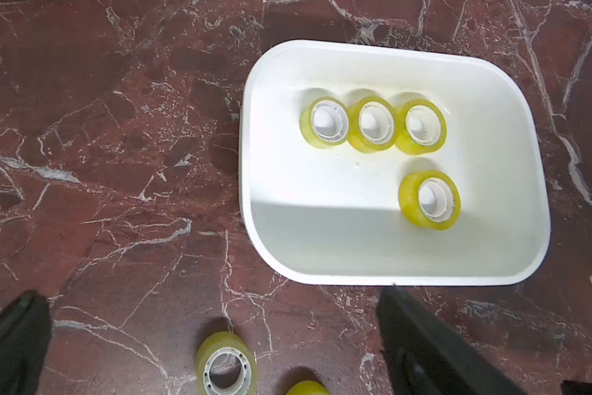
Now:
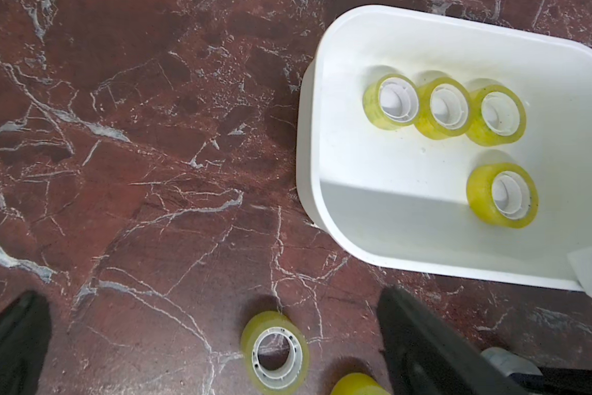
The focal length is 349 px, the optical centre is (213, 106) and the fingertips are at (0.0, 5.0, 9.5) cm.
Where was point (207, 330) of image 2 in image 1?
[162, 356]
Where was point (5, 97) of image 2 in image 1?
out of view
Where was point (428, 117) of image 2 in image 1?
[358, 134]
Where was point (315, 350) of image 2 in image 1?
[266, 364]
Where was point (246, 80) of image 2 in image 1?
[190, 113]
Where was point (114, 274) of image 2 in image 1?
[69, 313]
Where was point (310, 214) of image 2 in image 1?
[252, 236]
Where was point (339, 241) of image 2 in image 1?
[268, 261]
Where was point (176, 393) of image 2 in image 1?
out of view
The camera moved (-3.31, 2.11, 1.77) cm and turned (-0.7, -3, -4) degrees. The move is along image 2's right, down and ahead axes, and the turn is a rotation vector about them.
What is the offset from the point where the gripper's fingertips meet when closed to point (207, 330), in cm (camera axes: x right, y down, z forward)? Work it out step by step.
Same point in image 1: (162, 356)
Lens distortion: small
Corrected for the turn = (162, 356) rotated by (0.7, 3, 4) degrees = (164, 344)
Shift in x = 164 - 207 = -43 px
Pixels from centre = 164 - 213 = -49 px
Depth = (focal length * move right - pixels from centre * move ahead) / shift = (349 * (-3.31) - (-49) * 1.77) / (-43) = (-1155.19 - (-86.73)) / (-43) = -1068.46 / (-43) = 24.8 cm
Right of the camera ~ -0.4 cm
Down from the camera ~ 14.9 cm
Offset = (right, down, depth) - fingertips = (-0.4, 14.9, 24.8) - (0.0, 5.0, 9.5) = (-0.4, 9.9, 15.3) cm
Would the fingertips close on that exact spot? no
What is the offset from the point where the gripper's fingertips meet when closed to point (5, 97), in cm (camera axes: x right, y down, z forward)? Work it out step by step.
Same point in image 1: out of view, so can't triangulate
Depth ~ 27.0 cm
Right of the camera = (x - centre x) * depth / focal length = (5 - 213) * 27.0 / 349 = -16.1 cm
Down from the camera = (y - centre y) * depth / focal length = (97 - 106) * 27.0 / 349 = -0.7 cm
Offset = (right, down, depth) - fingertips = (-16.1, -0.7, 27.0) - (0.0, 5.0, 9.5) = (-16.1, -5.7, 17.5) cm
Would the fingertips close on that exact spot? no
